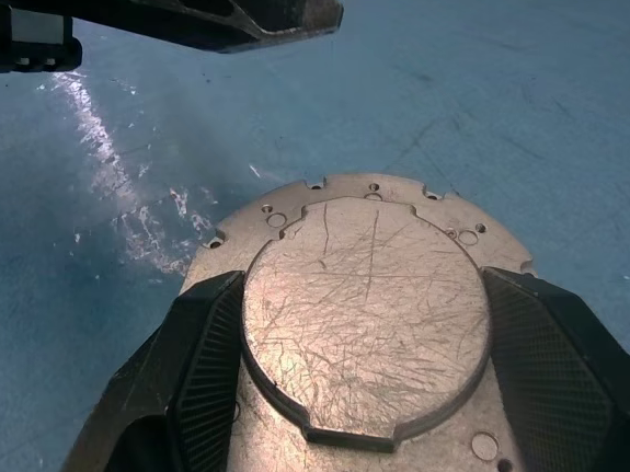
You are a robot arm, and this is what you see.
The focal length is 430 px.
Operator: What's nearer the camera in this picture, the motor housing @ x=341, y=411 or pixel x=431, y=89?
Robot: the motor housing @ x=341, y=411
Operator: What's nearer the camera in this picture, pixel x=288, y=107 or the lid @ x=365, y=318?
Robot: the lid @ x=365, y=318
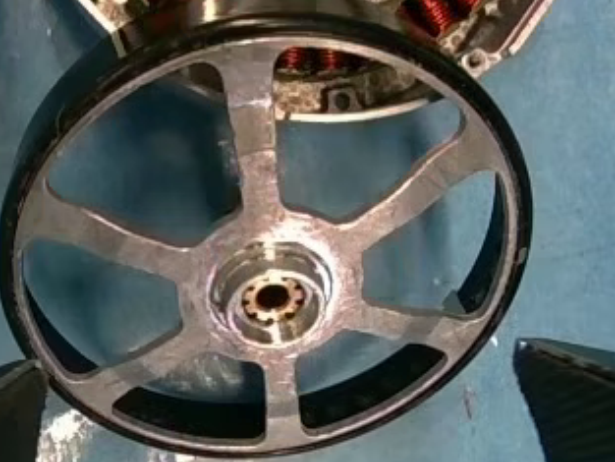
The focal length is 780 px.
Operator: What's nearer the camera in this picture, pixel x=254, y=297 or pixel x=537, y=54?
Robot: pixel x=254, y=297
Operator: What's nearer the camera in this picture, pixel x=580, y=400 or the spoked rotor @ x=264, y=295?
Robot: pixel x=580, y=400
